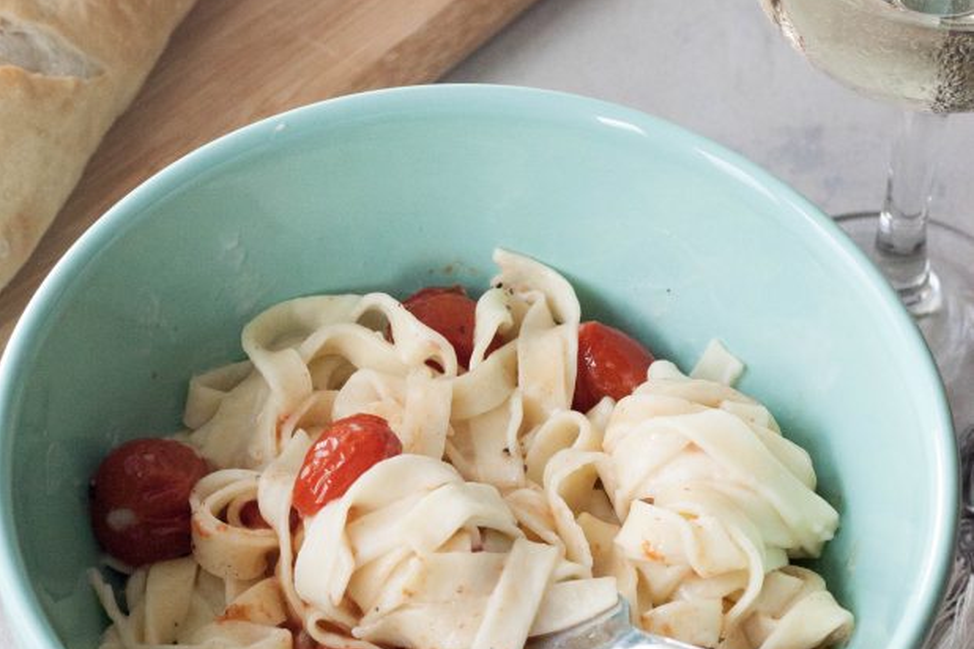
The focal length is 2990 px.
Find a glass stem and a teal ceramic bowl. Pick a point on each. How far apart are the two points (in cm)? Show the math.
Glass stem: pixel (910, 211), depth ≈ 68.5 cm
Teal ceramic bowl: pixel (410, 232), depth ≈ 65.2 cm
Offset across the image ≈ 11.4 cm
Depth offset = 68.5 − 65.2 = 3.3 cm
Distance = √(offset across the image² + depth offset²) = √(11.4² + 3.3²) = 11.9 cm
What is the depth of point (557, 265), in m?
0.653
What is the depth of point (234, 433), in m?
0.631
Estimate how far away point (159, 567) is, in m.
0.610
